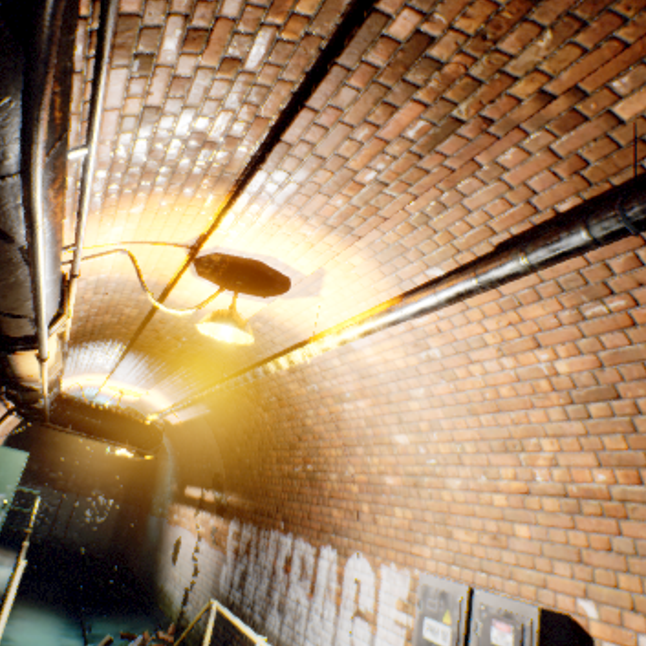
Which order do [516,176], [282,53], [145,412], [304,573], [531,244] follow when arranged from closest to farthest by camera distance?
1. [282,53]
2. [531,244]
3. [516,176]
4. [304,573]
5. [145,412]

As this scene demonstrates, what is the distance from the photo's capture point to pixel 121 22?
1.97 m

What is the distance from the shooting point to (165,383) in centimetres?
1069

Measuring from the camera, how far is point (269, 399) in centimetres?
763

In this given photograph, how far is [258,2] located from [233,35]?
0.20 m

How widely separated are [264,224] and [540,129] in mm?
1759

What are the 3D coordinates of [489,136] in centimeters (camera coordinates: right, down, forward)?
(71, -82, 256)

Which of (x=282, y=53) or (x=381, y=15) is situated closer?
(x=381, y=15)

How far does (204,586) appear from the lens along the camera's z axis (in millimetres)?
10672

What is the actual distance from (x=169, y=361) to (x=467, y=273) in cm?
621

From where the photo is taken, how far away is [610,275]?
3022 millimetres

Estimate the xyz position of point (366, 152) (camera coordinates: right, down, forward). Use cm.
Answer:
(20, -83, 281)

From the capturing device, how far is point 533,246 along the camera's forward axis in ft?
8.56

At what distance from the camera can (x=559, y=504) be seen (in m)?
3.94

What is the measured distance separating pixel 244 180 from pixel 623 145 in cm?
194

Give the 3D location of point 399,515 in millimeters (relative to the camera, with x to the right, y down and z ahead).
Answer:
(666, 1718, 5600)

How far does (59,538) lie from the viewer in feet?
58.8

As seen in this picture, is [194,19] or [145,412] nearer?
[194,19]

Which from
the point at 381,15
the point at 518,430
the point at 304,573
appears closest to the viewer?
the point at 381,15

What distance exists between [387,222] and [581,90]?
145 centimetres

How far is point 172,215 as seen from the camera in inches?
155

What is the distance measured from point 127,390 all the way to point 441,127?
35.6 ft
